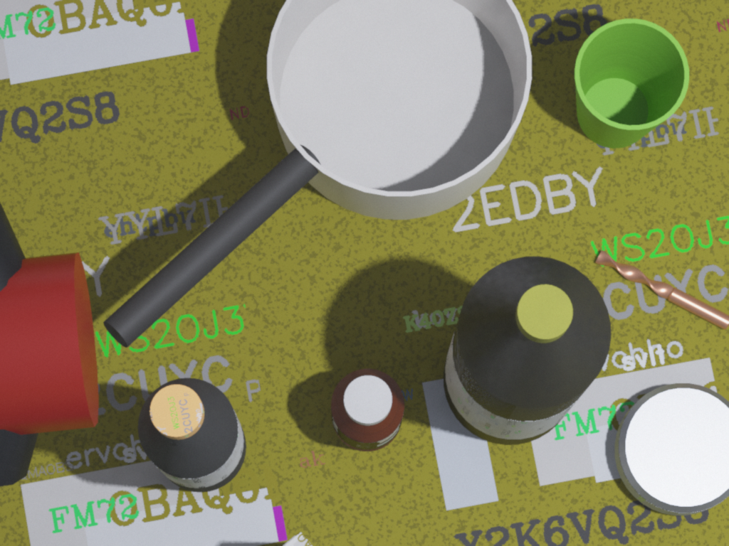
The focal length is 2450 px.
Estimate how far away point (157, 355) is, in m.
1.635
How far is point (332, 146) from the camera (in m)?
1.655
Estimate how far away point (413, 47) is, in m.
1.666
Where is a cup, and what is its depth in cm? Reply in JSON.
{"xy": [628, 81], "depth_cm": 166.3}
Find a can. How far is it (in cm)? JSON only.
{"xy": [675, 449], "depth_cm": 159.2}
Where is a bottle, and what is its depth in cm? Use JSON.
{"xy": [192, 434], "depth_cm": 141.1}
